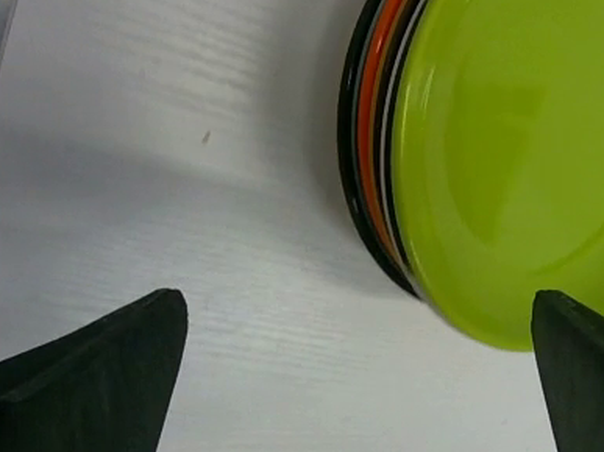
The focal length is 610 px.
Operator: The shiny lime green plate at [564, 103] would linger in the frame longest under a pan in which direction, left or right?
Robot: Right.
Operator: If this photo were rotated 360 degrees, which side would the shiny lime green plate at [564, 103] be on, right or left?
Robot: Right.
